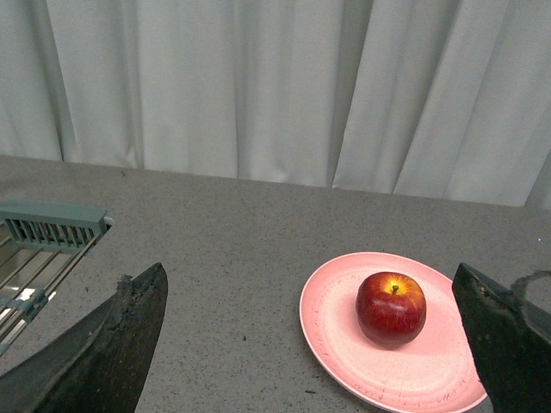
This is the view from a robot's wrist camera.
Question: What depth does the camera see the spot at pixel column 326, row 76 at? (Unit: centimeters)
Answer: 60.2 centimeters

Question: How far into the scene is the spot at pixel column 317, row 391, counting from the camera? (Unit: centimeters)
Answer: 35.8 centimeters

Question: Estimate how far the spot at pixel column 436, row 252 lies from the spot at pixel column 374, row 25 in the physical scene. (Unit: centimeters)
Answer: 38.1 centimeters

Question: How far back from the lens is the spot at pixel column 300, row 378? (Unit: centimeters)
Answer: 37.0 centimeters

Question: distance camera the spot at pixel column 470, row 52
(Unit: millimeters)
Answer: 551 millimeters

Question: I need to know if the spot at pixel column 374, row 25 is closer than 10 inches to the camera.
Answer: no

